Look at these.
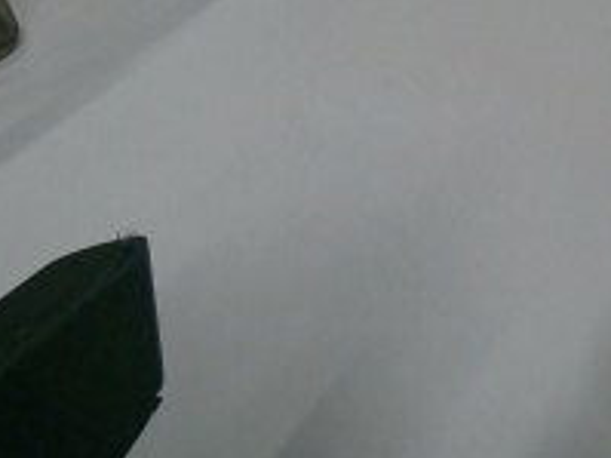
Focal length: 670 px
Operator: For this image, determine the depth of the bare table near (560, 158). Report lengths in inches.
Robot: 6.5
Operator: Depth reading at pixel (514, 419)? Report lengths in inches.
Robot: 5.0
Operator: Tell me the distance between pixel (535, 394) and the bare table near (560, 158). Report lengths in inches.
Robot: 2.6
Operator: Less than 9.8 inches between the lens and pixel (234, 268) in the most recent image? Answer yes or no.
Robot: Yes
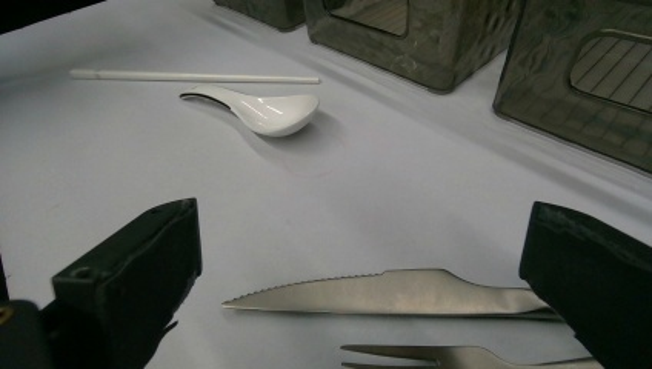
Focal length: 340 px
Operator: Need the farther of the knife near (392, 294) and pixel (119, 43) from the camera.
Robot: pixel (119, 43)
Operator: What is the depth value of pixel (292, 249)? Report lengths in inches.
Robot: 6.4
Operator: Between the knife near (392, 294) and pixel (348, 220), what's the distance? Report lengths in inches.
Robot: 1.7
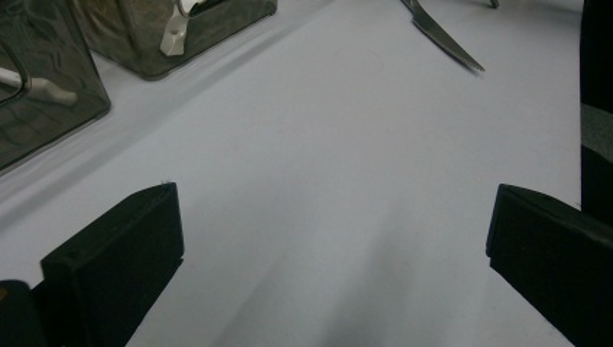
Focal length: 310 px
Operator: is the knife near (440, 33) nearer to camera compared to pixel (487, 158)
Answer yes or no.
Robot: No
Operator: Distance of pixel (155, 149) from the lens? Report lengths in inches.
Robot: 6.9
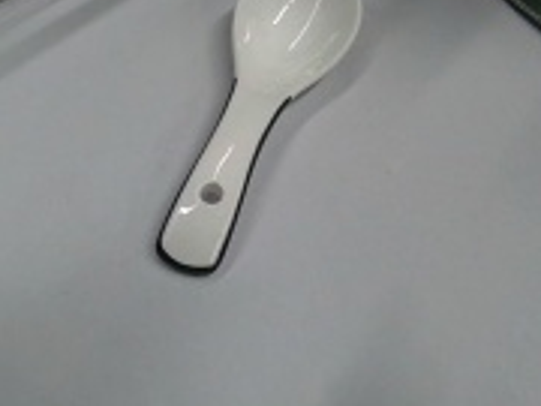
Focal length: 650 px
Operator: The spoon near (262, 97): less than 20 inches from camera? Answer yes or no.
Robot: Yes
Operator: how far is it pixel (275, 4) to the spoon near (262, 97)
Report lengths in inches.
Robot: 2.0
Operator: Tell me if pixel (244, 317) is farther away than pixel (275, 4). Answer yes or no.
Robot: No
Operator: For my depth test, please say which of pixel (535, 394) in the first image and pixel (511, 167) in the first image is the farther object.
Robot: pixel (511, 167) in the first image
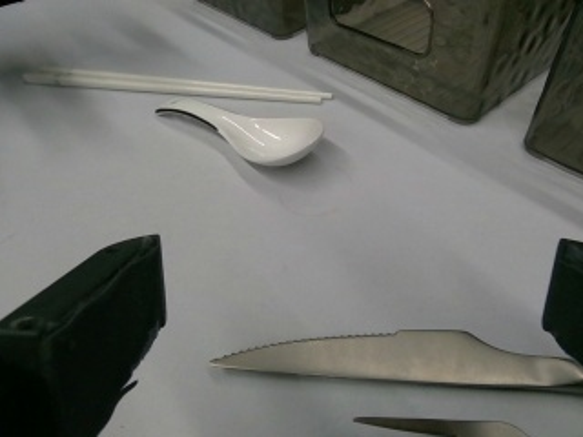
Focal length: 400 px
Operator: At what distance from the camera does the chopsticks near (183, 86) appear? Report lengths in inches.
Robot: 11.8
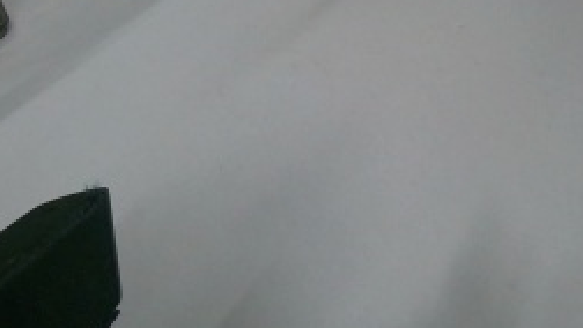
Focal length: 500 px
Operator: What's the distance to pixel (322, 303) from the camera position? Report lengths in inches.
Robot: 5.2
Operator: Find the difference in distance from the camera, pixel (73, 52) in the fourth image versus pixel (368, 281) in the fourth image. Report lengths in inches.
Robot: 1.6
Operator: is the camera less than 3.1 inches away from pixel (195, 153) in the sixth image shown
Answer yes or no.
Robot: No
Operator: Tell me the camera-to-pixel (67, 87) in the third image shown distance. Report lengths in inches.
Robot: 6.3
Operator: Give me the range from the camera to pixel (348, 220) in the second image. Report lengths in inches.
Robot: 6.7
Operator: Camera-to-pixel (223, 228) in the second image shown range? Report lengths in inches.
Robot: 7.0
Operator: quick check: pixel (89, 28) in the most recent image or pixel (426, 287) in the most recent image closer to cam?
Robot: pixel (426, 287) in the most recent image
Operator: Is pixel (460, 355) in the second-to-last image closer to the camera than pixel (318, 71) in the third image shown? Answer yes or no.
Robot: Yes
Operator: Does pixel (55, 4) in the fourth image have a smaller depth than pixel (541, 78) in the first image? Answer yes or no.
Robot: No
